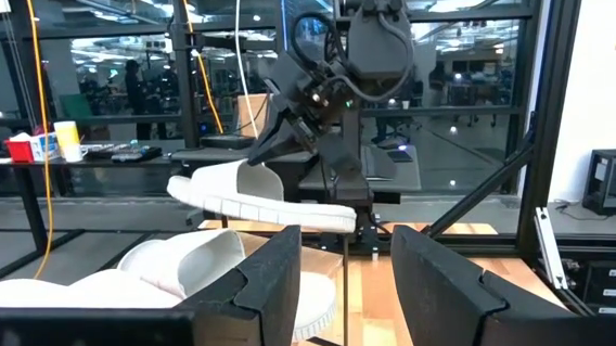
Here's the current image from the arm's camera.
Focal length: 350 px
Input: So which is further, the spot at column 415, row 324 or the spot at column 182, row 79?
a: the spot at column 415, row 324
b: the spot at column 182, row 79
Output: b
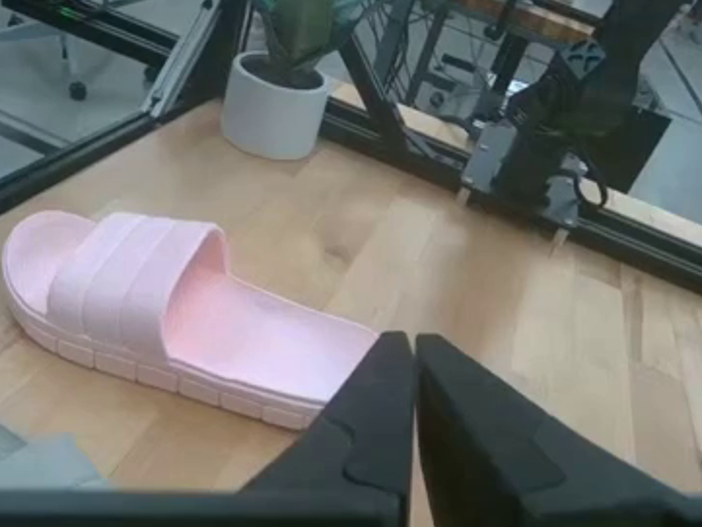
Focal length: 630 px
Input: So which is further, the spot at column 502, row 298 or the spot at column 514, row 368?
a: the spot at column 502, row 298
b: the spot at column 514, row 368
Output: a
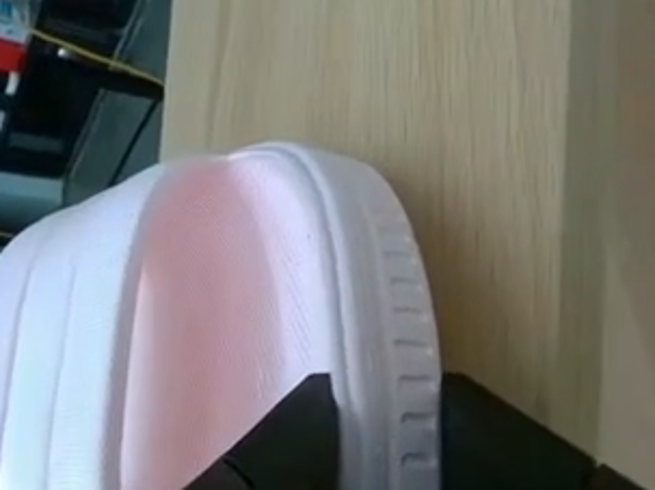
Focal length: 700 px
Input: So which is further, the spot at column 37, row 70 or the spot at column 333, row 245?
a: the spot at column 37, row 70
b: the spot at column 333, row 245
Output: a
